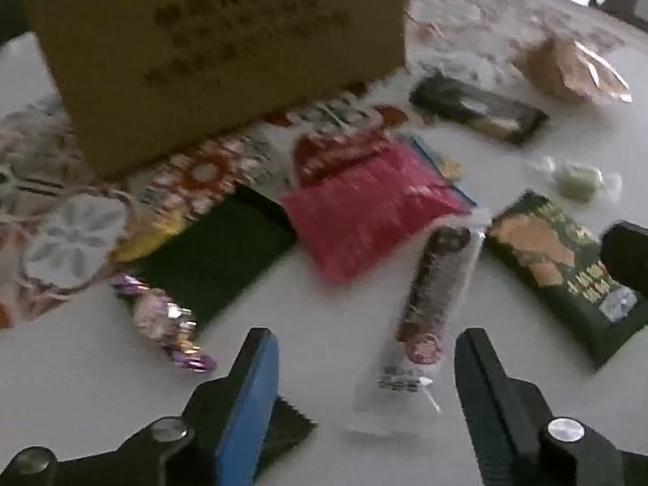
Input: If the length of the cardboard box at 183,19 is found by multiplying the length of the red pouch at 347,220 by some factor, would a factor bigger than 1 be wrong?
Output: no
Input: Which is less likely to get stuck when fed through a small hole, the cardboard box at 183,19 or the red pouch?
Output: the red pouch
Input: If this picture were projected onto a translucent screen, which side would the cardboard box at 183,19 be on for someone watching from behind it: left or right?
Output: right
